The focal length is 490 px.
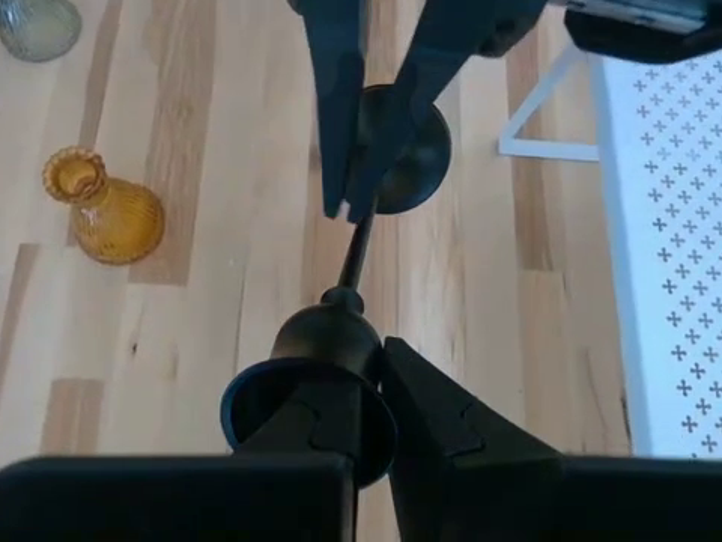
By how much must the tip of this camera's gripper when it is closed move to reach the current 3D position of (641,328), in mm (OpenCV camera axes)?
(128, 8, 128)

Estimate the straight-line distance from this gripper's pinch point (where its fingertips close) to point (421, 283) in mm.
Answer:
283

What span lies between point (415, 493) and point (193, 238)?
338 millimetres

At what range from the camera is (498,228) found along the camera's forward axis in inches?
16.13

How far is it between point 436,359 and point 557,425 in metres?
0.10

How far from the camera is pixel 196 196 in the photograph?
383mm

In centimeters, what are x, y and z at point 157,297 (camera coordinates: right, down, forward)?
(-15.4, 2.0, 35.8)

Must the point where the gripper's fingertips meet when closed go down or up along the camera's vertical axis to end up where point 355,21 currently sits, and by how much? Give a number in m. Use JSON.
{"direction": "up", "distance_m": 0.083}

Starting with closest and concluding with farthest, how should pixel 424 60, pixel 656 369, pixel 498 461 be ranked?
pixel 498 461 < pixel 424 60 < pixel 656 369

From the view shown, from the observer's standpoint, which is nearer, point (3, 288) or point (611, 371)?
point (3, 288)

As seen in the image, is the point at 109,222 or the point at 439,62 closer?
the point at 439,62

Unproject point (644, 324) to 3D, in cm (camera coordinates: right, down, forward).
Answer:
(13.2, 2.5, 23.8)

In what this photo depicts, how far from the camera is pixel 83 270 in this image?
0.36 metres

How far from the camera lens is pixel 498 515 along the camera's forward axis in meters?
0.05

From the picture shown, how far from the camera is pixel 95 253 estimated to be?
35.2cm

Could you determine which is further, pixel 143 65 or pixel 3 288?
pixel 143 65

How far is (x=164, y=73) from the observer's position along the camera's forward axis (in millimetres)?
408

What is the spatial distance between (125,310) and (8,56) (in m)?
0.25

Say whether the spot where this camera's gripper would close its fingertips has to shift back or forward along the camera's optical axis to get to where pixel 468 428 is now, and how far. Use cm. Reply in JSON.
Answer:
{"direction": "back", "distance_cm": 4.3}

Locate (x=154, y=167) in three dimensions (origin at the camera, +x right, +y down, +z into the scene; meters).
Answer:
(-0.168, -0.083, 0.384)

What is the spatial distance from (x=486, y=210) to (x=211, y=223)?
22.4 centimetres

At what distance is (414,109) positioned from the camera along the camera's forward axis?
0.14 meters

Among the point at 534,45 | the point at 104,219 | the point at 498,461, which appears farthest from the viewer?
the point at 534,45

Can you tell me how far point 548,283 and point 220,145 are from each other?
0.947ft

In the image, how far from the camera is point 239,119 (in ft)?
1.33

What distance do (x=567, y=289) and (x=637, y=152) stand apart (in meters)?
0.16

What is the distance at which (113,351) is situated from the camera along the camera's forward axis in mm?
344
